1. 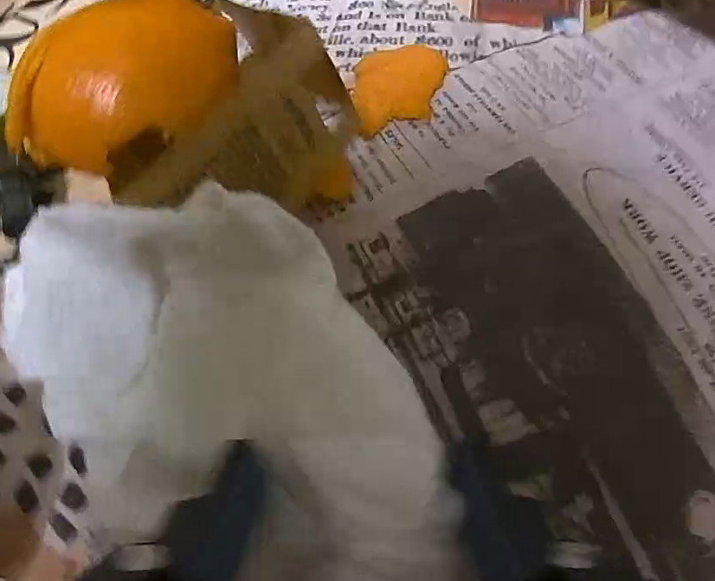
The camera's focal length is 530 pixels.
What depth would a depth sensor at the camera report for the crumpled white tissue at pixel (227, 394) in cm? 9.9
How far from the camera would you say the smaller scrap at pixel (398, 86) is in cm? 18.9
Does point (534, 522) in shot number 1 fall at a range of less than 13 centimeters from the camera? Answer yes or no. Yes
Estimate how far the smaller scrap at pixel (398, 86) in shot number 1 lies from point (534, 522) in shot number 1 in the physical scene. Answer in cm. 15.9
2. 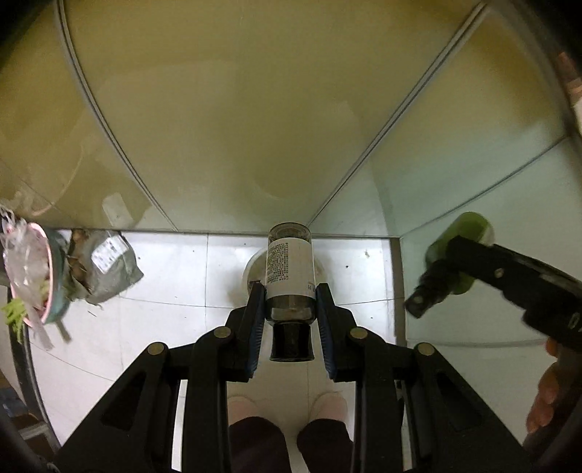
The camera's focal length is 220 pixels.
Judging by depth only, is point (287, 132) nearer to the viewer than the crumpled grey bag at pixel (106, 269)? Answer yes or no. Yes
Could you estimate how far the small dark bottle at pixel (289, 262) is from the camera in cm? 11.6
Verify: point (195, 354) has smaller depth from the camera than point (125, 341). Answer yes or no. Yes
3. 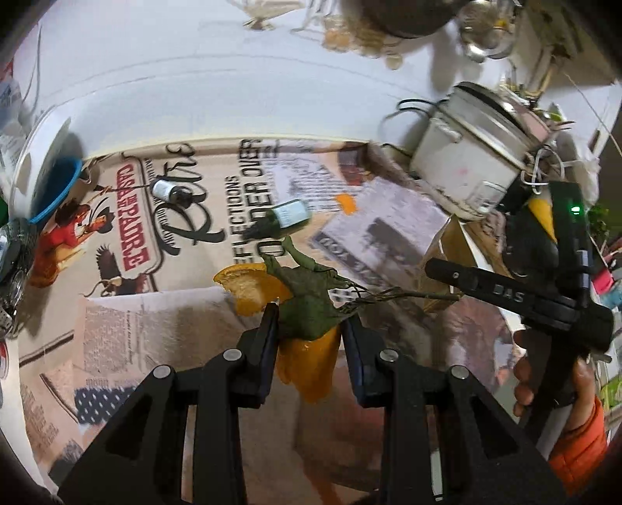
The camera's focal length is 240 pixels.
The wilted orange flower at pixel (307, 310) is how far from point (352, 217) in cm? 30.0
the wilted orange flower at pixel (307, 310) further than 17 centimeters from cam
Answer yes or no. No
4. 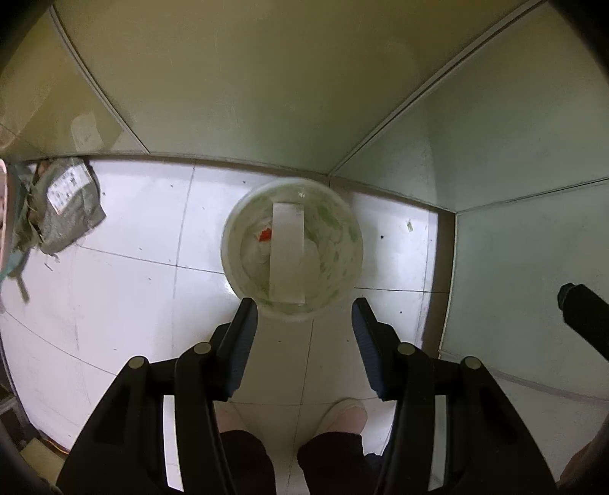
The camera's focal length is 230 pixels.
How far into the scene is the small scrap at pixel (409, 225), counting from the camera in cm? 50.5
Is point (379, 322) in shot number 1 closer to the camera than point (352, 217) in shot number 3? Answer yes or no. Yes
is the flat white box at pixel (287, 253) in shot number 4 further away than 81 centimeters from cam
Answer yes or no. No
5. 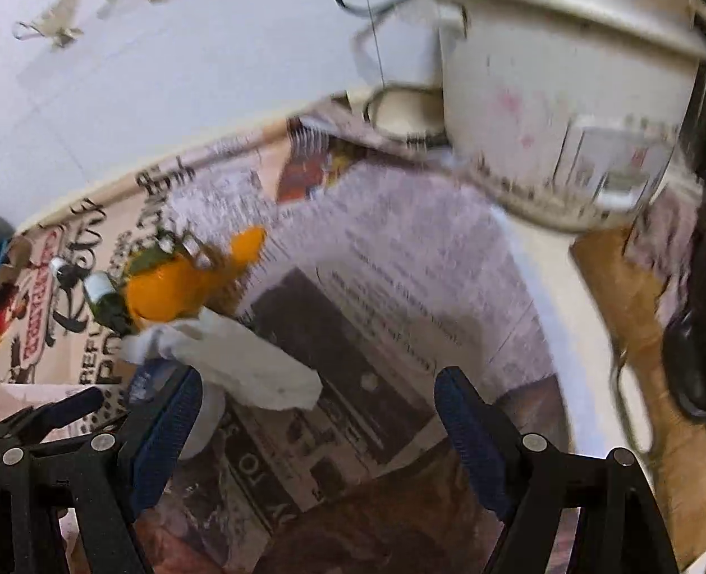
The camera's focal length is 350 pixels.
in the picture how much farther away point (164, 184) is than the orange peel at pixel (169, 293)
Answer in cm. 19.4
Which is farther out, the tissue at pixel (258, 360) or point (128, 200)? point (128, 200)
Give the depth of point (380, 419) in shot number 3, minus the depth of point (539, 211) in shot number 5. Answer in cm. -5.5
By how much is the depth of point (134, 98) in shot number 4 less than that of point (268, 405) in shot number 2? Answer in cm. 28.5
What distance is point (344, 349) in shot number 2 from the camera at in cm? 7.2
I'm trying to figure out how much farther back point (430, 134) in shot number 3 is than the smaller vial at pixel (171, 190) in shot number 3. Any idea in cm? 14.9
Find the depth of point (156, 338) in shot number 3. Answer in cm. 19.4
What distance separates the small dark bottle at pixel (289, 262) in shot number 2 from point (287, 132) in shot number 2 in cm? 20.1
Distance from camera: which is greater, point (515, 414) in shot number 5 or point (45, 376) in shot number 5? point (45, 376) in shot number 5
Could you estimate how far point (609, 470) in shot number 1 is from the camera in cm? 11.4
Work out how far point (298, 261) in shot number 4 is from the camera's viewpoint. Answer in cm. 34.5
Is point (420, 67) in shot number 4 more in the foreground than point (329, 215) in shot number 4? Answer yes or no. Yes
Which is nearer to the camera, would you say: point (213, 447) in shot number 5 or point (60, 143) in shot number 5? point (213, 447) in shot number 5
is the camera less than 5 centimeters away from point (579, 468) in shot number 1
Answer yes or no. No
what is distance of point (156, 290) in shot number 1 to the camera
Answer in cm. 9.8
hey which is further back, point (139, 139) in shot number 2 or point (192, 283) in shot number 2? point (192, 283) in shot number 2
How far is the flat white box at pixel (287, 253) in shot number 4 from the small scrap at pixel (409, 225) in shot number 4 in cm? 31.8
